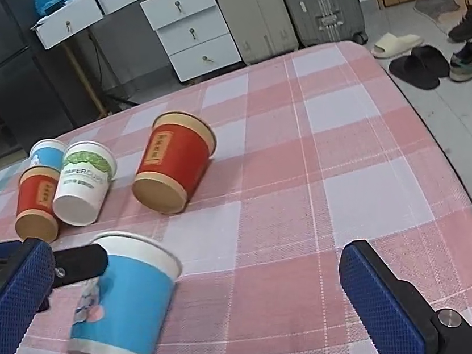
Q: By the rule that equal-sized things look smaller with distance, which of two equal-sized objects at these positions would seem smallest, the blue cup at pixel (118, 317) or the red cup at pixel (182, 140)?
A: The red cup.
Q: If something were placed exactly halfway between the red cup at pixel (182, 140) and the green-print cup at pixel (87, 174), would it appear to the right of the red cup at pixel (182, 140)?
A: No.
Q: Which word wrongly describes where the red cup at pixel (182, 140) is relative to the green-print cup at pixel (87, 174), right or left?
A: Left.
Q: When painting this scene from back to front, would the red cup at pixel (182, 140) be painted before the blue cup at pixel (118, 317)?
A: Yes.
Q: Suppose the picture is drawn on a screen starting at its bottom row. Which shows up first, the green-print cup at pixel (87, 174) or the blue cup at pixel (118, 317)?
A: The blue cup.
